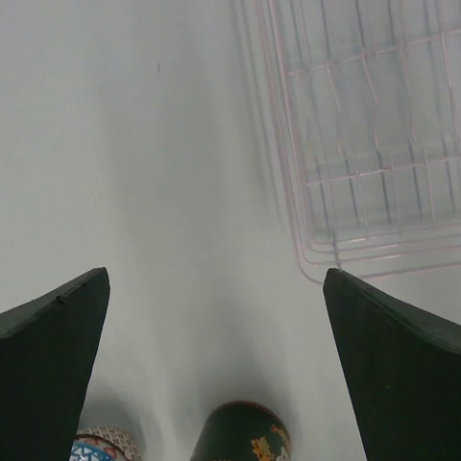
Which horizontal direction does the rack @ 397,125 take toward the mug @ 243,433 in this image, right or left? Left.
In image coordinates, must the mug @ 243,433 move up or down to reach the rack @ 397,125? Up.
